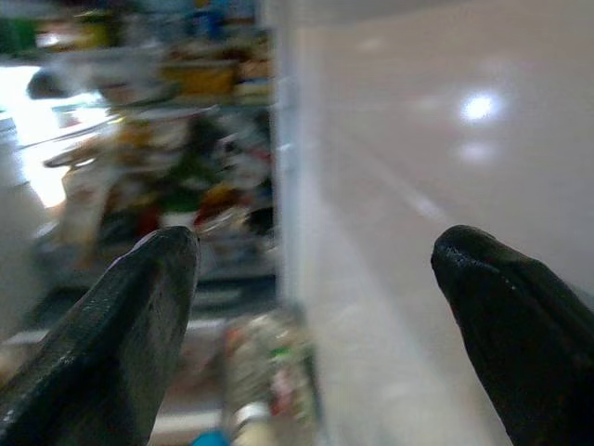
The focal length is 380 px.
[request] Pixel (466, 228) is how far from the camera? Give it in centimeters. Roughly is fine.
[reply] 10 centimeters
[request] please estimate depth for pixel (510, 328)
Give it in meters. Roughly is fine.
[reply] 0.07 meters
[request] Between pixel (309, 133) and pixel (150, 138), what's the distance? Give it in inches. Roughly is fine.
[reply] 21 inches
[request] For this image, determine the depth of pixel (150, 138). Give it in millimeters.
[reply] 812 millimeters
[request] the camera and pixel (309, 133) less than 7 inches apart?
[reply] no
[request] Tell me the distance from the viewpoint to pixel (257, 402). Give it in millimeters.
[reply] 459 millimeters
